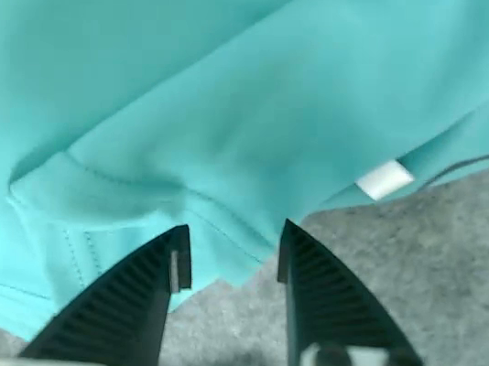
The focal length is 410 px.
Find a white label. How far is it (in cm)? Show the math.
Location: (383, 178)
Opposite edges: (364, 191), (404, 168)
Size in pixels = sqrt((404 - 364)^2 + (191 - 168)^2) = 46 px
Actual size: about 1.4 cm
Distance from the camera = focal length * actual size / size in pixels = 410 * 1.4 / 46 = 12.5 cm
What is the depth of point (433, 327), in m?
0.173
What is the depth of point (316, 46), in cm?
11.9
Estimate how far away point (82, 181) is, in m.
0.134
